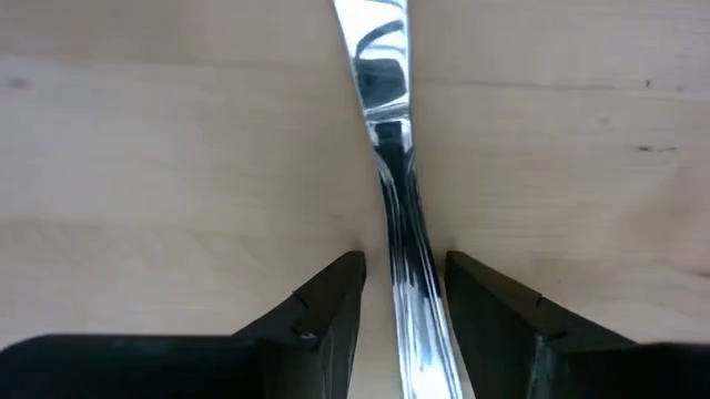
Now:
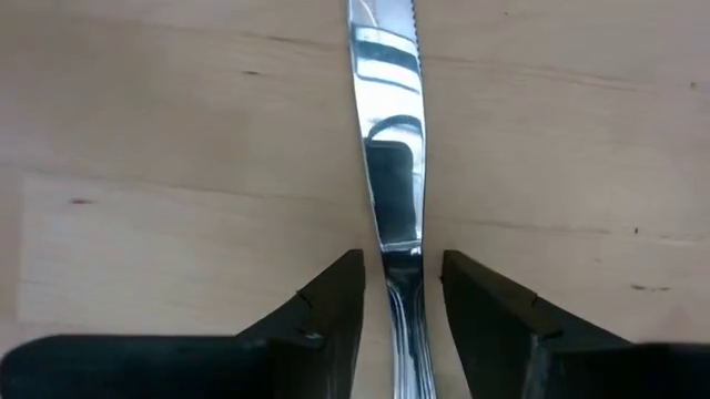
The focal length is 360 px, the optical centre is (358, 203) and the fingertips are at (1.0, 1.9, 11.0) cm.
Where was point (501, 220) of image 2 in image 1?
[497, 80]
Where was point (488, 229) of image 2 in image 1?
[483, 90]
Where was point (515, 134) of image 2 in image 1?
out of view
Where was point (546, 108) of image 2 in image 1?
out of view
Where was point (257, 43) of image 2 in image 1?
out of view
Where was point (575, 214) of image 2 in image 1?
[577, 68]
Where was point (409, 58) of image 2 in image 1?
out of view
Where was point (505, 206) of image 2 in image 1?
[501, 64]
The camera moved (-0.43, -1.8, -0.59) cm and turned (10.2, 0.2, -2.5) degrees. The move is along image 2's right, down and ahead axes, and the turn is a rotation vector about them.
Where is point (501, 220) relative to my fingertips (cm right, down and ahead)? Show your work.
Match in image 1: (497, 80)
Lens distortion: small
Without the rotation = (497, 80) rotated by (-10.2, -0.2, 2.5) degrees = (493, 154)
Shift in y = 154 - 220 = -66 px
Pixels from centre = 154 - 203 = -49 px
Depth = (focal length · move down - pixels from centre · move ahead) / shift = (360 · (-1.8) - (-49) · (-0.59)) / (-66) = (-648 - 28.91) / (-66) = -676.91 / (-66) = 10.3 cm
Right of the camera = (x - centre x) · depth / focal length = (501 - 358) · 10.3 / 360 = 4.1 cm
Down from the camera = (y - centre y) · depth / focal length = (220 - 203) · 10.3 / 360 = 0.5 cm
From the fingertips = (right, down, depth) - fingertips = (4.1, 0.5, 10.3) - (1.0, 1.9, 11.0) = (3.1, -1.4, -0.7) cm
Is that point where the fingertips would close? maybe
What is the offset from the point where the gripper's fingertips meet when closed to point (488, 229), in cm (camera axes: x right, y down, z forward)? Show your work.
Match in image 1: (483, 90)
Lens distortion: small
Without the rotation = (483, 90) rotated by (-10.2, -0.2, 2.5) degrees = (480, 163)
Shift in y = 163 - 229 = -66 px
Pixels from centre = 163 - 203 = -40 px
Depth = (focal length · move down - pixels from centre · move ahead) / shift = (360 · (-1.8) - (-40) · (-0.59)) / (-66) = (-648 - 23.6) / (-66) = -671.6 / (-66) = 10.2 cm
Right of the camera = (x - centre x) · depth / focal length = (488 - 358) · 10.2 / 360 = 3.7 cm
Down from the camera = (y - centre y) · depth / focal length = (229 - 203) · 10.2 / 360 = 0.7 cm
From the fingertips = (right, down, depth) - fingertips = (3.7, 0.7, 10.2) - (1.0, 1.9, 11.0) = (2.7, -1.2, -0.8) cm
Is that point where the fingertips would close? maybe
